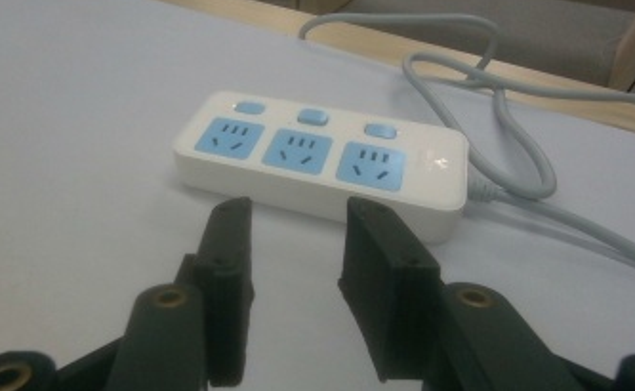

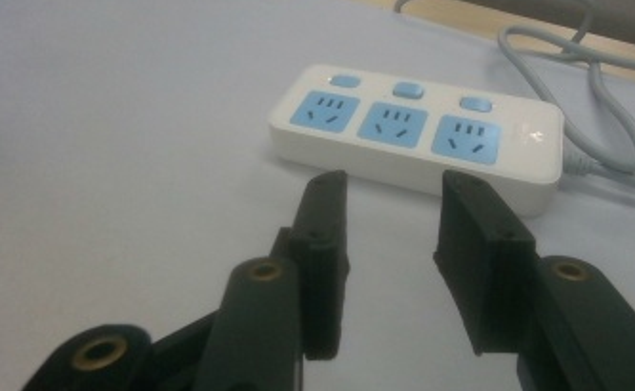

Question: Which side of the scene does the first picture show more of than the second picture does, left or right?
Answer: right

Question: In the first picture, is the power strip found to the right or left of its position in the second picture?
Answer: left

